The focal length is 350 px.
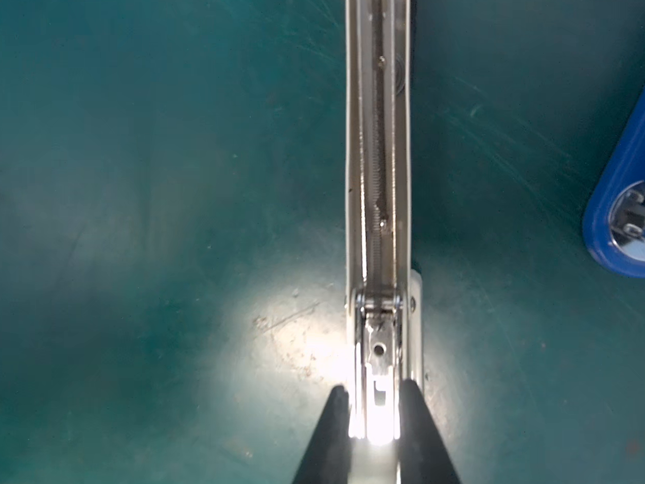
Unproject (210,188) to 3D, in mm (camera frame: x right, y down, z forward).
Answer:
(-50, -24, 165)

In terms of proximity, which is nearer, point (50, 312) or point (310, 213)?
point (310, 213)

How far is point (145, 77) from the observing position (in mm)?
163

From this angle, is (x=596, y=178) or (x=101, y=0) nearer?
(x=596, y=178)

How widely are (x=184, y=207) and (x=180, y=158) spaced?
0.83 inches

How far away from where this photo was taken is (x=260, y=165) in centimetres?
15.6

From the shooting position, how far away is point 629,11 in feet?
0.353

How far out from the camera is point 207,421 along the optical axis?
0.618ft

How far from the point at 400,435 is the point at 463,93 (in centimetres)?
11.4

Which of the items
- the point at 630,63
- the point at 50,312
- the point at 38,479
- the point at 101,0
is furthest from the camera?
the point at 38,479

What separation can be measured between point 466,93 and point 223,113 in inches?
4.13

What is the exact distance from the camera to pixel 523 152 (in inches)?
4.99

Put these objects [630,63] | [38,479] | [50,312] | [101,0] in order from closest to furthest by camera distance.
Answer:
[630,63] < [101,0] < [50,312] < [38,479]

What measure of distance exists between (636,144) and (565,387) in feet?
0.315

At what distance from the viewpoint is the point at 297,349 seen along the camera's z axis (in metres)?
0.169

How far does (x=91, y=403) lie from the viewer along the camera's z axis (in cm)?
20.4

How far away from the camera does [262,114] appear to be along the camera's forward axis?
0.152 metres

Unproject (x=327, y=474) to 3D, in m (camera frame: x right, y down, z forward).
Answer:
(0.002, 0.040, 0.069)

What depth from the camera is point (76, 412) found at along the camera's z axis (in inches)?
8.16

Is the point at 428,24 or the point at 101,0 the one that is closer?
the point at 428,24

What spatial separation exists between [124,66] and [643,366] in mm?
255

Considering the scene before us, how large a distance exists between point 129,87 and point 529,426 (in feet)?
0.746

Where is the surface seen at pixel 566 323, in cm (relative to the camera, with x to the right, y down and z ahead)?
(10.1, 3.2, 13.5)
